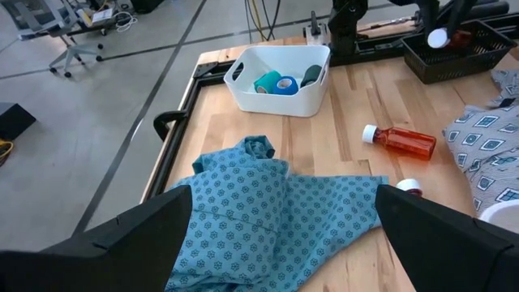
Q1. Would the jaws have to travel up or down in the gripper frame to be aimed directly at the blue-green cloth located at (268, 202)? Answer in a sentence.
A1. In the tool frame, pointing straight at the blue-green cloth located at (268, 202) requires the gripper to move down.

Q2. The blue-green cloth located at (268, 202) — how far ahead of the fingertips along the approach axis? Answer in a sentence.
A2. Measured along the approach axis, the fingertips are short of the blue-green cloth located at (268, 202) by 7.8 inches.

